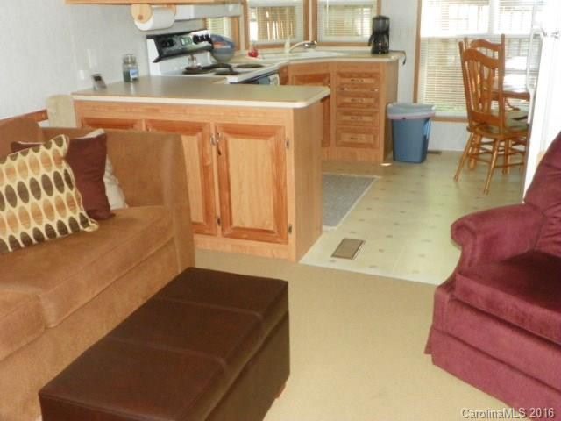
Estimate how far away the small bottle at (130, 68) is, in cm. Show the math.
Opposite edges: (128, 53), (131, 82)
Physical size ~ 19.8 cm
Size in pixels = sqrt((131 - 128)**2 + (82 - 53)**2) = 29 px
Focal length ~ 630 px
Distance from the camera = focal length * physical size / size in pixels = 630 * 19.8 / 29 = 430.1 cm
